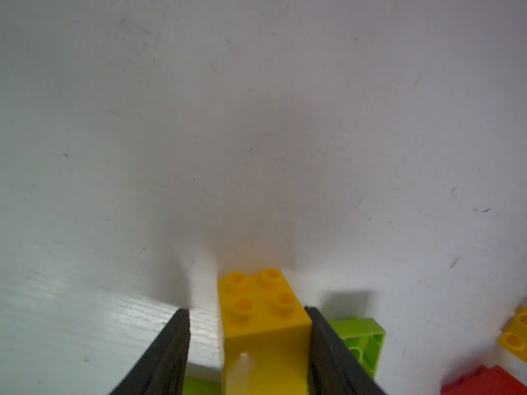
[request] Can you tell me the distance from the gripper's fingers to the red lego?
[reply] 187 mm
